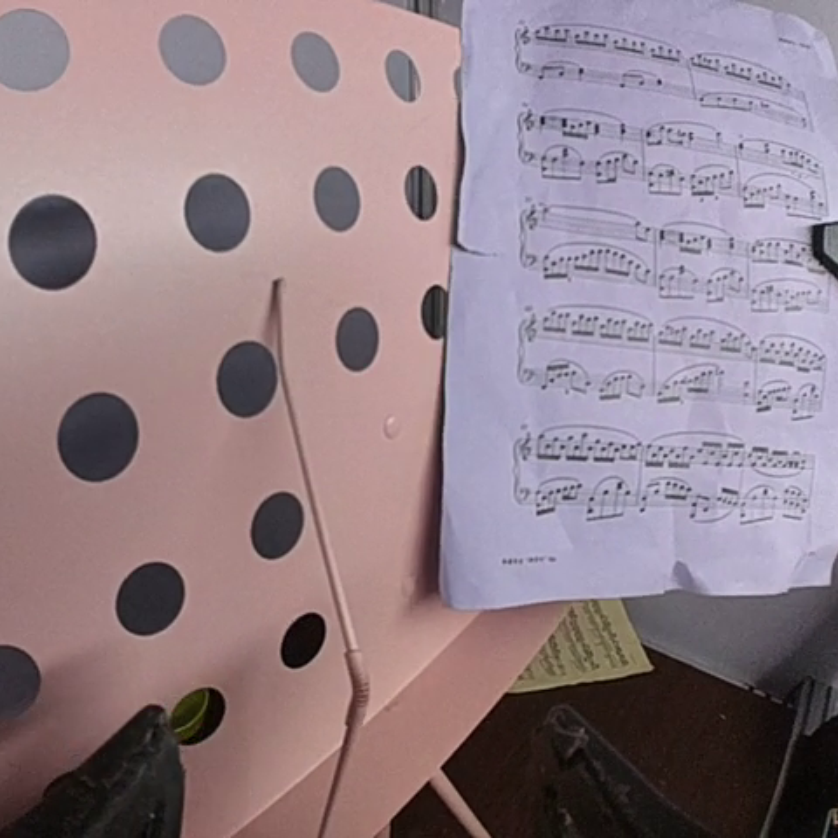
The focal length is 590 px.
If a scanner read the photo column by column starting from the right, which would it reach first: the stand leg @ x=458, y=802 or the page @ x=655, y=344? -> the page
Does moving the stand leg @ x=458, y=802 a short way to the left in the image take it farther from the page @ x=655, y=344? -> yes
